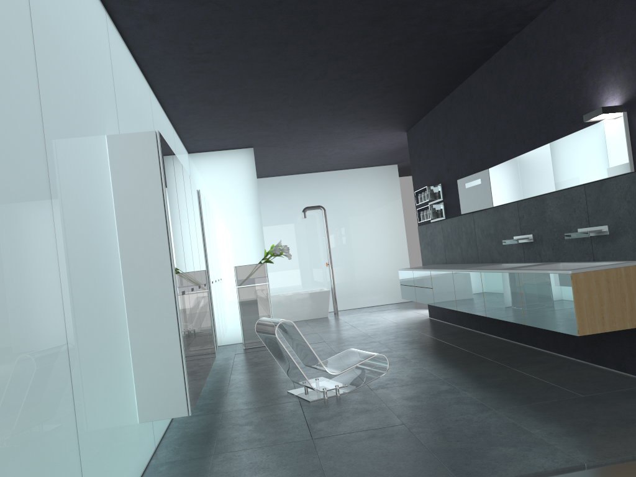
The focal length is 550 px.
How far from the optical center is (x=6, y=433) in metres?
2.09

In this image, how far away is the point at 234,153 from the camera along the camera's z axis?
35.3ft

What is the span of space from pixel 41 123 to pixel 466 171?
6719mm

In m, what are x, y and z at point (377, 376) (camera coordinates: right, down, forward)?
(0.65, 1.36, 5.95)

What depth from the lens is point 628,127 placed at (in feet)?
15.8

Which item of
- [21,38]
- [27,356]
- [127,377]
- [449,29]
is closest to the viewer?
[27,356]

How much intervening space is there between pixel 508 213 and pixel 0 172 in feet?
20.3

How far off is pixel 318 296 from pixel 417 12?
881cm

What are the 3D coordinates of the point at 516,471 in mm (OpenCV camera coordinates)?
(1212, 1351, 3363)

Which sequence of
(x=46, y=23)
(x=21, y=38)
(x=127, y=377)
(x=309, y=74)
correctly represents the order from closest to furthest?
1. (x=21, y=38)
2. (x=46, y=23)
3. (x=127, y=377)
4. (x=309, y=74)

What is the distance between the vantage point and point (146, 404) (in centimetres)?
419

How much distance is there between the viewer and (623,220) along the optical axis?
197 inches

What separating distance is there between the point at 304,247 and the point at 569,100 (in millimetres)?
9669

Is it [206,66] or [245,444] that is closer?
[245,444]

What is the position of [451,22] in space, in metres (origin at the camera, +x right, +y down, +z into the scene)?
(1.43, -2.44, 5.89)

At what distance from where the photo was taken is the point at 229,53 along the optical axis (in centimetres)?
601

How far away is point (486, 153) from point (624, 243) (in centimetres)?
297

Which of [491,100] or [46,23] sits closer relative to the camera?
[46,23]

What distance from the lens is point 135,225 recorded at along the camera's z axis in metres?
4.22

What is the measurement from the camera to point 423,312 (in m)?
12.2

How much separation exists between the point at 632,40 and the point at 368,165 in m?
10.2

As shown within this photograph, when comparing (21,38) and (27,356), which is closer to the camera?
(27,356)

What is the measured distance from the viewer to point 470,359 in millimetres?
6703
